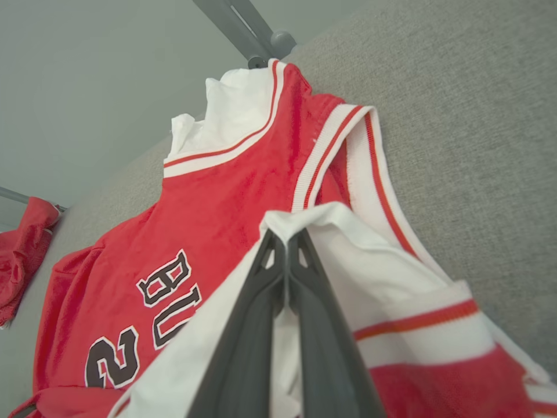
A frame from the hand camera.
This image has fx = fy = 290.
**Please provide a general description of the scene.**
A red and white sports jersey lies on a grey surface, with part of it held up by a dark gripper in the foreground. Another piece of red fabric is visible at the left edge, and a dark grey mechanical part appears at the top.

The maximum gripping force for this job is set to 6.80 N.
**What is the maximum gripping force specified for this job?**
The maximum gripping force is 6.80 N.

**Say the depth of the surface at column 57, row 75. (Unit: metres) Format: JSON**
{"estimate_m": 0.574}

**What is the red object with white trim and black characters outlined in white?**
It is a sleeveless sports jersey.

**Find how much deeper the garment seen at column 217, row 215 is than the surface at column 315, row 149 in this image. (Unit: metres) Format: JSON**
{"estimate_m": 0.029}

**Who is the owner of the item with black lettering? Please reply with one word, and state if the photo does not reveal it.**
Unknown.

